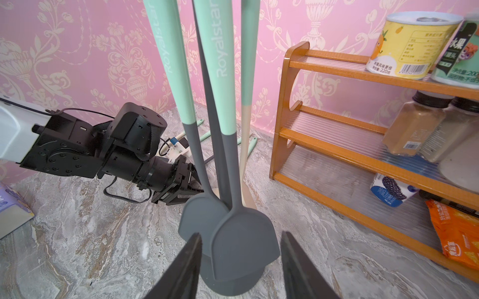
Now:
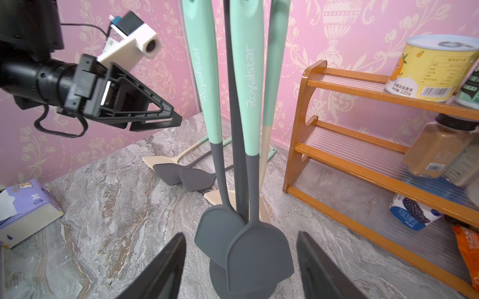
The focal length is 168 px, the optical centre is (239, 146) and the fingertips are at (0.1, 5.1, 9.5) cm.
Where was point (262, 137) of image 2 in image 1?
[242, 118]
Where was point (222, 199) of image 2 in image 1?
[203, 186]
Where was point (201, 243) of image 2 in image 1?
[184, 233]
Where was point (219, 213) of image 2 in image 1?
[202, 201]
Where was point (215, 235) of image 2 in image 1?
[199, 224]
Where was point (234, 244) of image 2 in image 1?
[218, 232]
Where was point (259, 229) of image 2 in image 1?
[243, 214]
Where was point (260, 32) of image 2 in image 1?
out of view
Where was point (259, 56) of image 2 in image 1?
[226, 14]
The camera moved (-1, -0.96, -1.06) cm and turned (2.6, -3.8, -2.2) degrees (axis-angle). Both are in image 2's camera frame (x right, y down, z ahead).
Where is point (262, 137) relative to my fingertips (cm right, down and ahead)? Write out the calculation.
Match in image 1: (242, 118)
Lens distortion: small, but non-square pixels can throw off triangulation
Depth ≈ 17.5 cm
Right of the camera = (x − centre x) × depth / focal length = (262 − 239) × 17.5 / 168 = 2.4 cm
Down from the camera = (y − centre y) × depth / focal length = (137 − 146) × 17.5 / 168 = -0.9 cm
Offset = (right, down, depth) − fingertips = (2.4, -0.9, 17.5) − (0.1, 5.1, 9.5) = (2.3, -6.0, 8.0) cm
Would the fingertips close on that exact spot? no
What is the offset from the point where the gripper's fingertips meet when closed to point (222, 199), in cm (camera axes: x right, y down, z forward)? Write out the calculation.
Match in image 1: (203, 186)
Lens distortion: small
Corrected for the turn = (203, 186) rotated by (-2.6, 3.8, 2.2) degrees = (213, 192)
Shift in x = 213 − 222 = -9 px, too small to triangulate
Depth ≈ 20.6 cm
Right of the camera ≈ -2.1 cm
Down from the camera ≈ 6.0 cm
Offset = (right, down, depth) − fingertips = (-2.1, 6.0, 20.6) − (0.1, 5.1, 9.5) = (-2.2, 0.9, 11.1) cm
Would the fingertips close on that exact spot? no
